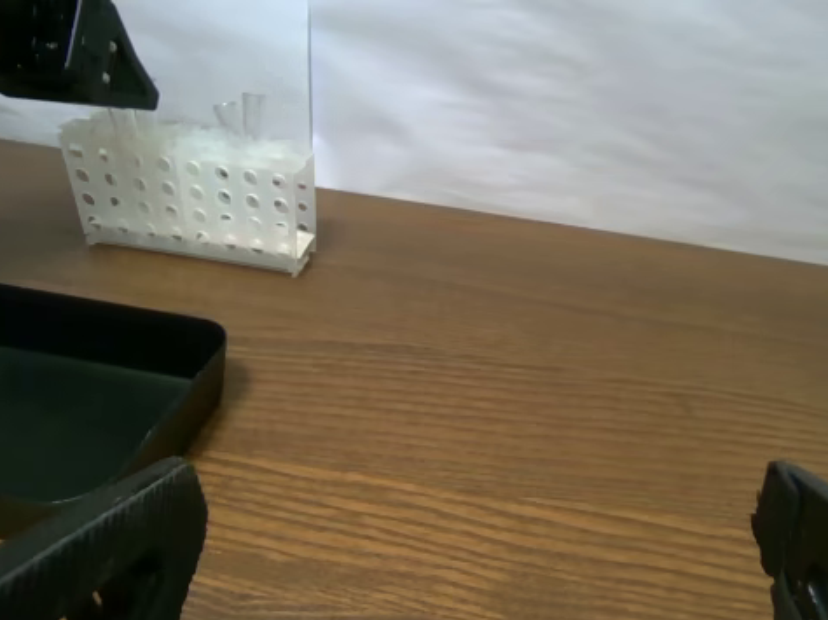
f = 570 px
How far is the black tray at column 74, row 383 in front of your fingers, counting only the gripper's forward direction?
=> 0.199 metres
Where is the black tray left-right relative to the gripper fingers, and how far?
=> Left 0.241 metres
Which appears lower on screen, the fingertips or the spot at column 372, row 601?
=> The spot at column 372, row 601
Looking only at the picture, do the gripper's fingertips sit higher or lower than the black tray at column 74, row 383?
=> Lower
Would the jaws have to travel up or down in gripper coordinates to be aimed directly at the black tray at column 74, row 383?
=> Down
